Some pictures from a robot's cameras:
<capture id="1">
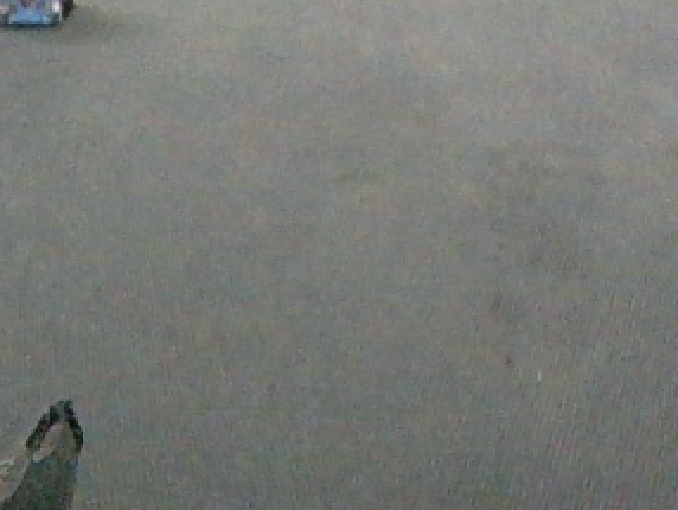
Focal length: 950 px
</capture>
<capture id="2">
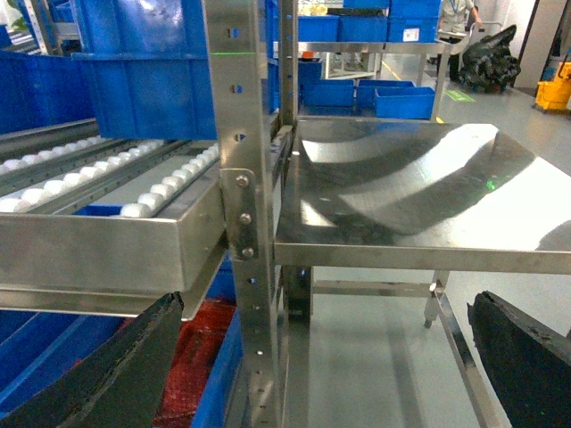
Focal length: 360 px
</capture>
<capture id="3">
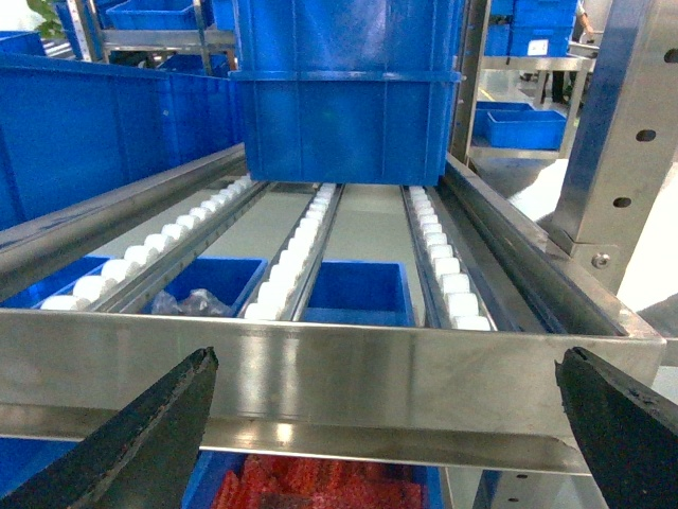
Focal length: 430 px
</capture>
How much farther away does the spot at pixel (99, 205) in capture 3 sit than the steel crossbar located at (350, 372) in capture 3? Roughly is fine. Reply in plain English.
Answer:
It's 24 centimeters deeper.
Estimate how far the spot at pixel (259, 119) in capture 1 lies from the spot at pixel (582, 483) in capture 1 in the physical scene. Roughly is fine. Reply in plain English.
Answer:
They're about 20 centimeters apart.
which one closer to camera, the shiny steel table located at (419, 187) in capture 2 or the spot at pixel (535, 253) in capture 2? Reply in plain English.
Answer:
That's the spot at pixel (535, 253) in capture 2.
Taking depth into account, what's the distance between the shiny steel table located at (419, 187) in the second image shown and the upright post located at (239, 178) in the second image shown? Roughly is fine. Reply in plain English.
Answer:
Close to 39 centimeters.
